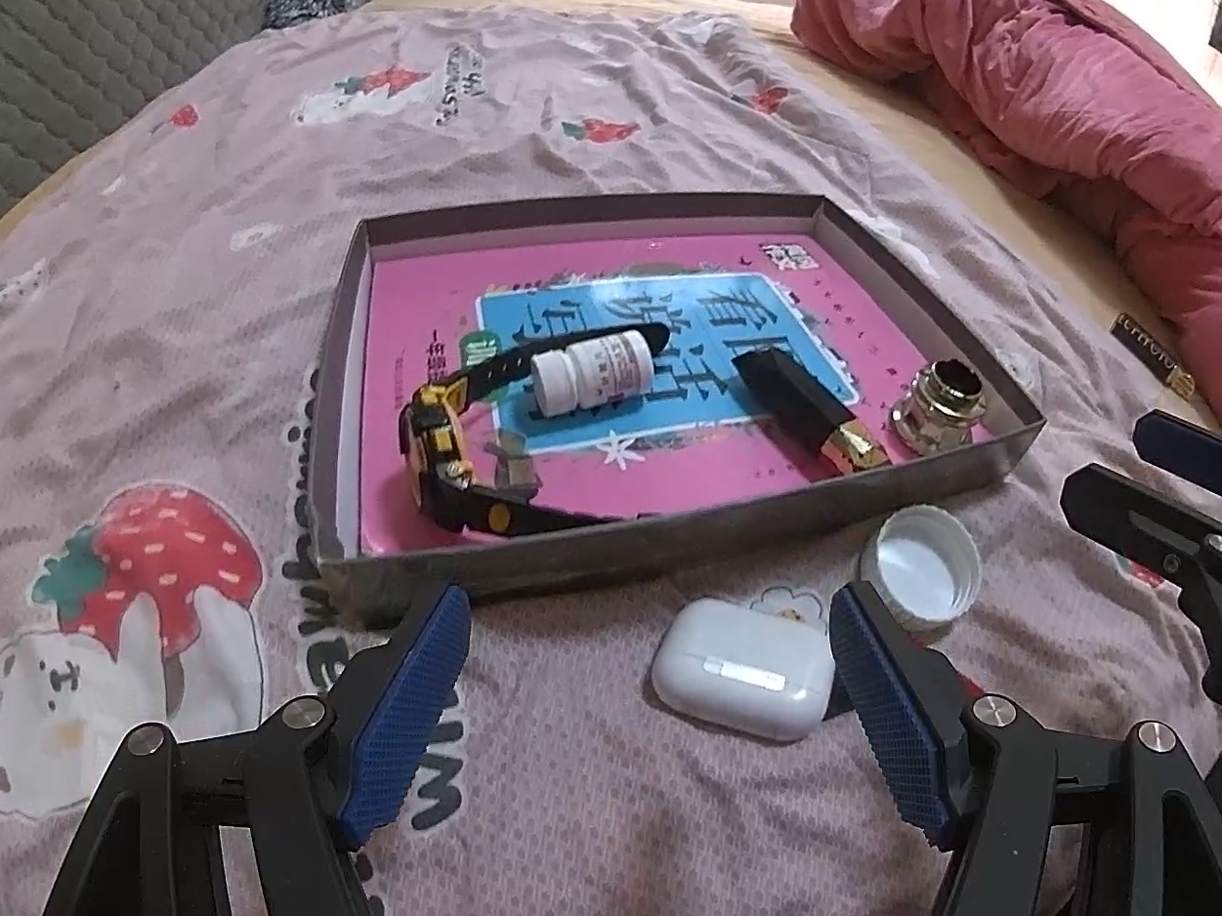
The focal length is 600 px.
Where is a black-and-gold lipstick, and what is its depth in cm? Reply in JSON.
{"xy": [808, 404], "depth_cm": 24.3}
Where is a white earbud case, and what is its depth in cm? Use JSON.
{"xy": [744, 669], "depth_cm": 18.1}
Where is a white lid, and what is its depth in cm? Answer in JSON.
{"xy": [921, 565], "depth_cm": 22.7}
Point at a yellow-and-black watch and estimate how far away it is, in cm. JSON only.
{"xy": [440, 444], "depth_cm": 17.9}
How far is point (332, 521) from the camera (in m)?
0.181
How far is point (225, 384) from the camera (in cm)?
23.3
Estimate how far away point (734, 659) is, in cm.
18.4
